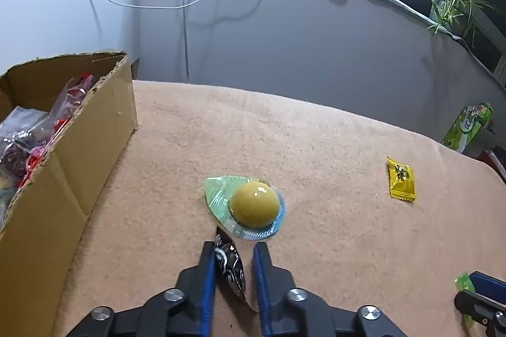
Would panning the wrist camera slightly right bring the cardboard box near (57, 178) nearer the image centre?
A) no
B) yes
A
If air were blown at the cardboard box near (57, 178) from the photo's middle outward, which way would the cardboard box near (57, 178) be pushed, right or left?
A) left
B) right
A
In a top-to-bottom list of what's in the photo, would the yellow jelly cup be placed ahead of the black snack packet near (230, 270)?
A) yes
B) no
A
